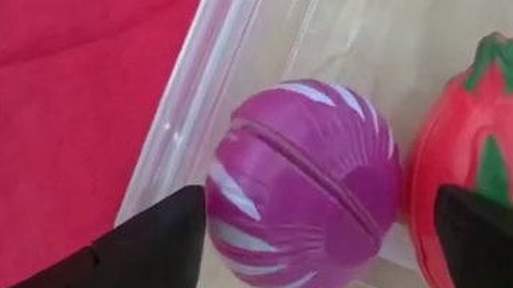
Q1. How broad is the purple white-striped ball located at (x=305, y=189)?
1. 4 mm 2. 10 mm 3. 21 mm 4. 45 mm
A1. 4

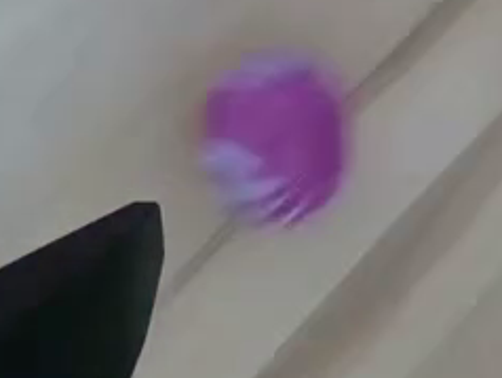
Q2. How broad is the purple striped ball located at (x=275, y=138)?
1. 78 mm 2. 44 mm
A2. 2

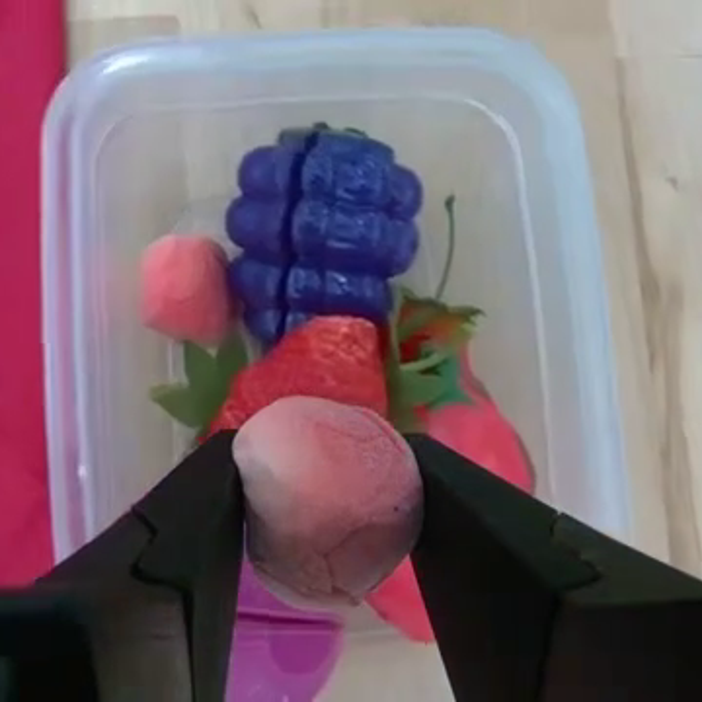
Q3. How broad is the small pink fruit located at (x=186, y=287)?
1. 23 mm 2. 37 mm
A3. 1

